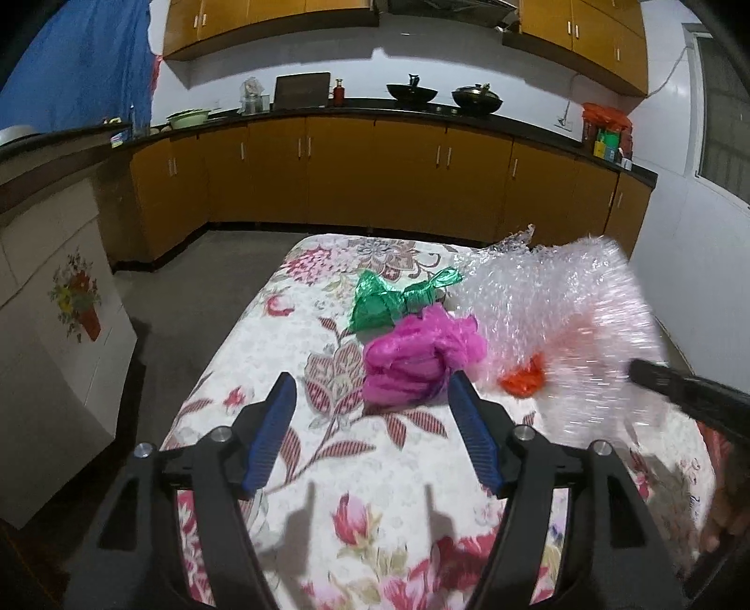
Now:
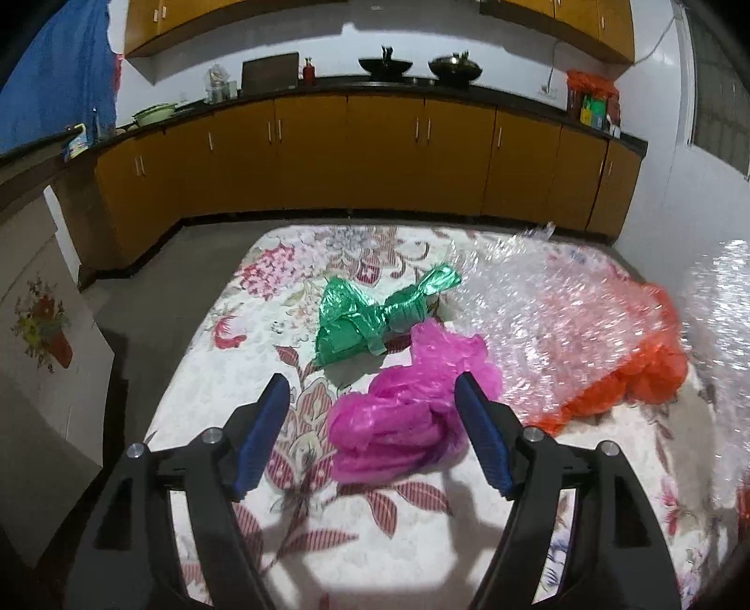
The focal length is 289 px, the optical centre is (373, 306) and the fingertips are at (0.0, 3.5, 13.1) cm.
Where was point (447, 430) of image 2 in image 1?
[445, 366]
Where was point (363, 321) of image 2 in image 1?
[389, 298]
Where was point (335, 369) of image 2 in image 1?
[365, 333]
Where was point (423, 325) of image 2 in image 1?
[432, 308]
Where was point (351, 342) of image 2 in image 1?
[380, 309]
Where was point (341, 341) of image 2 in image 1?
[373, 309]
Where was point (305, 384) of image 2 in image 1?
[341, 342]
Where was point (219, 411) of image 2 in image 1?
[271, 358]
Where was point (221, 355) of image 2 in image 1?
[273, 321]
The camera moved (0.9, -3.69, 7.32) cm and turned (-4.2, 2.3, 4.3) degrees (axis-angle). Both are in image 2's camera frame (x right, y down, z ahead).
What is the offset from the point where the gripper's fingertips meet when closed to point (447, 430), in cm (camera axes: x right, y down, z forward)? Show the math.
Same point in image 1: (445, 366)
Lens distortion: too large to triangulate
Estimated depth ≈ 13.0 cm
Right of the camera ≈ 3.7 cm
Down from the camera ≈ 6.1 cm
From the fingertips = (right, down, depth) − fingertips = (3.7, 6.1, 13.0) − (0.0, 3.5, 13.1) = (3.7, 2.6, -0.1) cm
Would the fingertips close on that exact spot? no
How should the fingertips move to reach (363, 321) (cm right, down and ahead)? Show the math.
Same point in image 1: (389, 298)
Lens distortion: small
Without the rotation = (389, 298) rotated by (4.2, -2.3, -4.3) degrees = (376, 276)
Disparity in y = 276 − 321 = -45 px
Pixels from centre = 276 − 306 = -30 px
Depth = (focal length × move down − pixels from centre × move ahead) ÷ disparity = (289 × (-3.69) − (-30) × 7.32) ÷ (-45) = (-1066.41 − (-219.6)) ÷ (-45) = -846.81 ÷ (-45) = 18.8 cm
Right of the camera = (x − centre x) × depth ÷ focal length = (363 − 373) × 18.8 ÷ 289 = -0.7 cm
Down from the camera = (y − centre y) × depth ÷ focal length = (321 − 306) × 18.8 ÷ 289 = 1.0 cm
From the fingertips = (right, down, depth) − fingertips = (-0.7, 1.0, 18.8) − (0.0, 3.5, 13.1) = (-0.7, -2.5, 5.7) cm
Would the fingertips close on that exact spot? no
